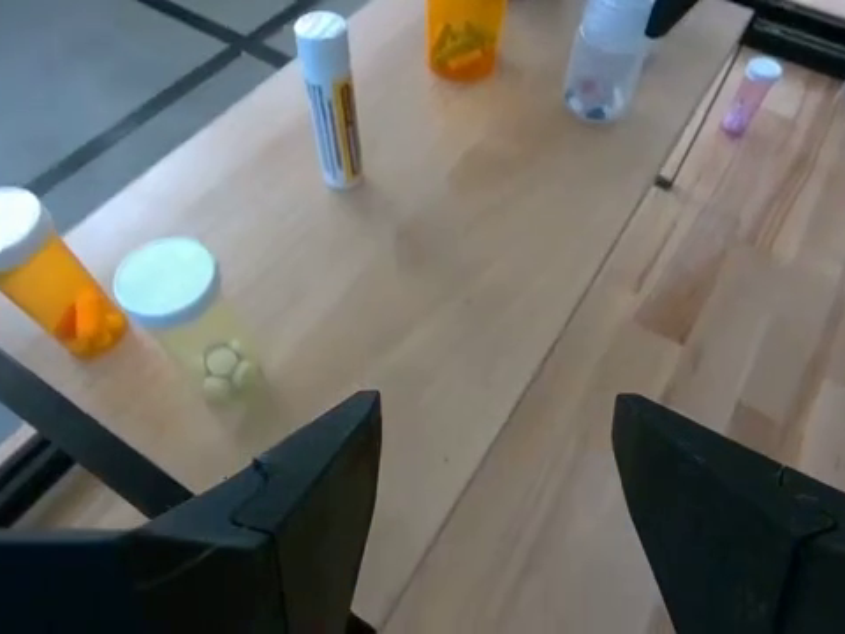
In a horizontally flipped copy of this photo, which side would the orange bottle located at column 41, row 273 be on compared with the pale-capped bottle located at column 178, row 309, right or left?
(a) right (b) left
a
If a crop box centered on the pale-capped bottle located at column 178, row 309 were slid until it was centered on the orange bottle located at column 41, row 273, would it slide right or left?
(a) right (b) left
b
